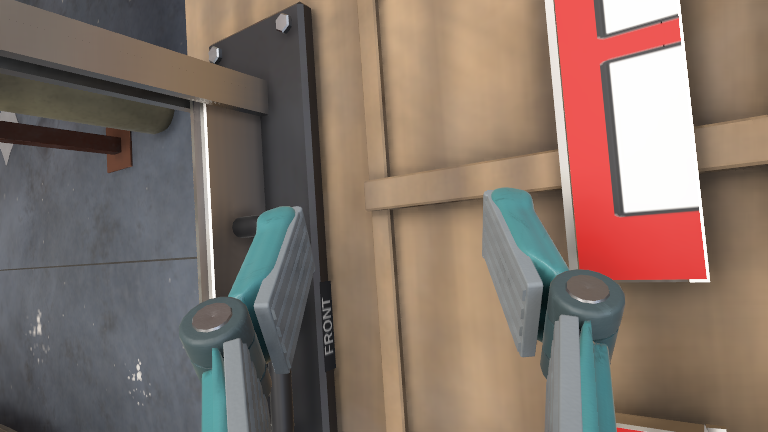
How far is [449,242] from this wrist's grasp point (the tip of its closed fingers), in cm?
9.5

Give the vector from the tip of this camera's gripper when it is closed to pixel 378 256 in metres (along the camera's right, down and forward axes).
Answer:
(-0.007, 0.010, 0.108)

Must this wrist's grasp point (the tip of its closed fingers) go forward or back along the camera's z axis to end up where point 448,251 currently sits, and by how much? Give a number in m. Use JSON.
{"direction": "forward", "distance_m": 0.091}

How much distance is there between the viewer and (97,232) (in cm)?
226.2

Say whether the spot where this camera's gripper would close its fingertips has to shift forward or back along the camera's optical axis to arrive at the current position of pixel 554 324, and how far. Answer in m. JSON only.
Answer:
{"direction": "back", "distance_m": 0.037}

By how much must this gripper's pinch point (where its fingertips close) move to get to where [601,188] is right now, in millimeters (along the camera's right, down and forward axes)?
(75, -21, 31)

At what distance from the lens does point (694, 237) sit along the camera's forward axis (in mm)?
151

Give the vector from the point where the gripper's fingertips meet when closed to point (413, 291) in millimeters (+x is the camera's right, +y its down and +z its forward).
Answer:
(12, 28, 102)

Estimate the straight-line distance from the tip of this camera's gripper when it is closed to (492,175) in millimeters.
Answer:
86

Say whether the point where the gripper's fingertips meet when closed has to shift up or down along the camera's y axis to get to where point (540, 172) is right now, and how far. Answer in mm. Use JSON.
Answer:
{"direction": "up", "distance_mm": 29}

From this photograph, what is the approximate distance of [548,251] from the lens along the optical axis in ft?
0.36

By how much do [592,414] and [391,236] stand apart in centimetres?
17.0

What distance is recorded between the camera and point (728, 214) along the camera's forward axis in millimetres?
164

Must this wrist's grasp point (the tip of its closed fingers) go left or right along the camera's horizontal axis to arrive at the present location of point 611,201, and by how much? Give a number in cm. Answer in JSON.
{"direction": "right", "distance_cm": 7.8}

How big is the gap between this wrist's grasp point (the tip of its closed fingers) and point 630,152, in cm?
9.3

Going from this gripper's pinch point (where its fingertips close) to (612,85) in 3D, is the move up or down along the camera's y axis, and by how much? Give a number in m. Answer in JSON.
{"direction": "up", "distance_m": 0.058}

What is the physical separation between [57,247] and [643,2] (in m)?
3.03

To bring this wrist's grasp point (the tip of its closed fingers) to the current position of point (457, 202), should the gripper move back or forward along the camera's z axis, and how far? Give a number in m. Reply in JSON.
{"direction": "forward", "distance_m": 0.088}

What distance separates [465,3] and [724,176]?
0.13m

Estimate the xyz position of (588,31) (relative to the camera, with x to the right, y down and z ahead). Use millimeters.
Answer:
(75, -68, 170)
